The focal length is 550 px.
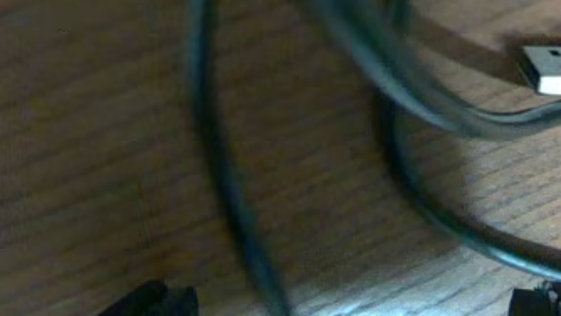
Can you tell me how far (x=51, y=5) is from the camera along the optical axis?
10.0 cm

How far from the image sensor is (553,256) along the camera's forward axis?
0.114 meters

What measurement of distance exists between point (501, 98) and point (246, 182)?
0.180 ft

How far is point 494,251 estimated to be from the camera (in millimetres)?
111

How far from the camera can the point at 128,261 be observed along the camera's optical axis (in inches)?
4.21

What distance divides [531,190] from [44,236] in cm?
9.6

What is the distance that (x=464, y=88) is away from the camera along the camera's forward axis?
4.23 inches

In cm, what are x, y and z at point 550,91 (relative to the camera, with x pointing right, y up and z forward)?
(5.2, 1.3, 9.8)

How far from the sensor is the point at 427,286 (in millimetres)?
113

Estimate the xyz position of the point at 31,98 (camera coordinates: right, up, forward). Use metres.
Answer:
(-0.043, 0.011, 0.102)

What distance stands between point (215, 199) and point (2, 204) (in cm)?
3.7

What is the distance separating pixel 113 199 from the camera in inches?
4.15

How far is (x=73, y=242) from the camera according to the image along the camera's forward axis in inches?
4.17

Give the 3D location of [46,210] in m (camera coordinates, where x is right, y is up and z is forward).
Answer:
(-0.041, -0.009, 0.105)

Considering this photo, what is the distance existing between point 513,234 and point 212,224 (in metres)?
0.063

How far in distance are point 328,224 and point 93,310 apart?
46mm

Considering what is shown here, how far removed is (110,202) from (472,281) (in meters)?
0.074

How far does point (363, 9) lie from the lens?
10.3cm
